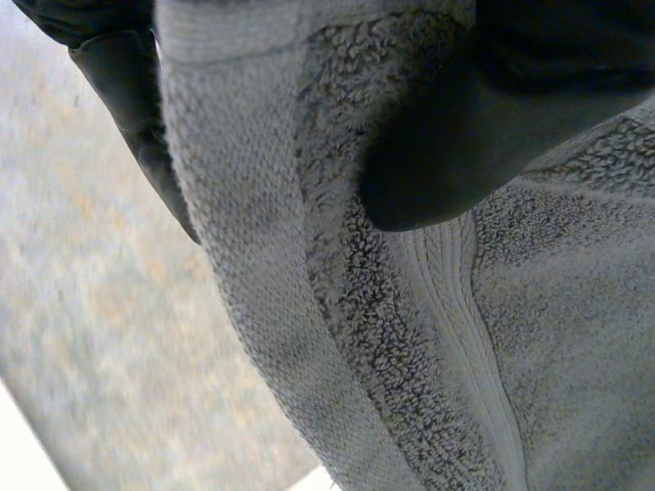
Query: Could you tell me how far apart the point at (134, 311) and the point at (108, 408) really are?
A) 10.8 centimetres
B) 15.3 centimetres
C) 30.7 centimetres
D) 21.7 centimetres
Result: B
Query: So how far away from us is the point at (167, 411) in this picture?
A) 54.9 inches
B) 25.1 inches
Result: B
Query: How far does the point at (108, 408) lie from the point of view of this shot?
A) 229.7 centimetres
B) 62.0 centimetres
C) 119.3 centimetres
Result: B
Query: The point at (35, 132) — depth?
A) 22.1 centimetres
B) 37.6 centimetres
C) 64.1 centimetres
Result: C
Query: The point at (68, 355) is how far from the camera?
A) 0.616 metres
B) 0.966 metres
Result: A
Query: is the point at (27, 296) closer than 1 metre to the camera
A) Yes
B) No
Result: A
